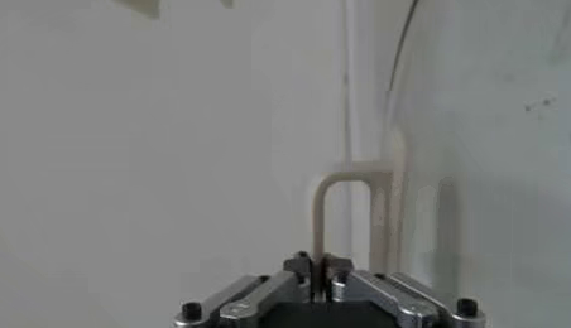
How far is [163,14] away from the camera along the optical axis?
0.582 meters

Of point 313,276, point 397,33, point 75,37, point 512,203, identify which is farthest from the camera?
point 75,37

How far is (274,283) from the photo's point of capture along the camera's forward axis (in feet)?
0.607

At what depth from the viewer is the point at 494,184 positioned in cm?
17.8

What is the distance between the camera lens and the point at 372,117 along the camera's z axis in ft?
1.420

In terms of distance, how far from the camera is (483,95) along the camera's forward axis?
18.3 centimetres

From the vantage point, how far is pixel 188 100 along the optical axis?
1.957 feet

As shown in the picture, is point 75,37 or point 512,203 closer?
point 512,203

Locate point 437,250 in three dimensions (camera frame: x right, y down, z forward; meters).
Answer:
(0.092, 0.052, 0.248)

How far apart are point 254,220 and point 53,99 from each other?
335 mm

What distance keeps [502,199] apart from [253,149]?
456 mm

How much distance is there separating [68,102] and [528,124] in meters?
0.602

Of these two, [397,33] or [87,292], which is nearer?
[397,33]

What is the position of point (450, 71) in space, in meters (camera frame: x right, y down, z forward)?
(0.086, -0.048, 0.215)

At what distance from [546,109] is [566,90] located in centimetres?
1.1

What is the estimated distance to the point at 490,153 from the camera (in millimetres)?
179

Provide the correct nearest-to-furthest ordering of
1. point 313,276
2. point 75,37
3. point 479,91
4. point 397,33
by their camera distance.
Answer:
point 479,91
point 313,276
point 397,33
point 75,37

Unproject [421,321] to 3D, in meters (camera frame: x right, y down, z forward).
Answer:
(0.048, 0.056, 0.146)

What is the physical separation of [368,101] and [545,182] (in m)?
0.311

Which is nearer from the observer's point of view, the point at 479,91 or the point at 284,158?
the point at 479,91

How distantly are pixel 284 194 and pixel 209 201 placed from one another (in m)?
0.112

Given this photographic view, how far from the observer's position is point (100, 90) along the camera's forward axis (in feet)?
1.950

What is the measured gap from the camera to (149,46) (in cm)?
58.7
